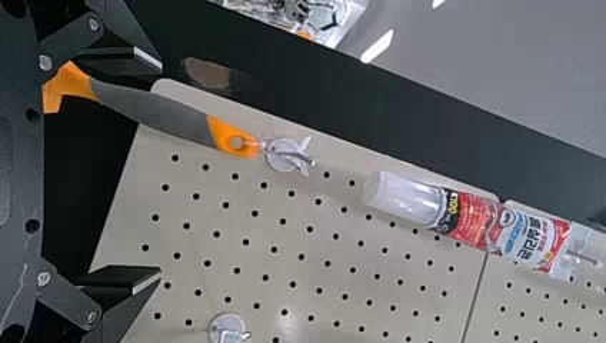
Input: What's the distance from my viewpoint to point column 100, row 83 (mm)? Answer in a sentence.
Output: The distance between the lens and point column 100, row 83 is 210mm.
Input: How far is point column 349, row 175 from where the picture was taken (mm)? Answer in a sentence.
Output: The distance between the lens and point column 349, row 175 is 330mm.
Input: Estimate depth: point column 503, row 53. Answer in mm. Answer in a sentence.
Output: From the lens, point column 503, row 53 is about 1588mm away.
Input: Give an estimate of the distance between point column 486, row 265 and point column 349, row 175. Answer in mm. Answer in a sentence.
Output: The real-world distance between point column 486, row 265 and point column 349, row 175 is approximately 203mm.
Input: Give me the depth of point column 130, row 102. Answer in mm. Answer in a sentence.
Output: The distance from the camera to point column 130, row 102 is 211mm.
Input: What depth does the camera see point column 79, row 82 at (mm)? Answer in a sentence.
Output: The depth at point column 79, row 82 is 208mm.
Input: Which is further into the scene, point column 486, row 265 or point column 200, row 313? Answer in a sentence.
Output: Of point column 486, row 265 and point column 200, row 313, the one sitting further away is point column 486, row 265.
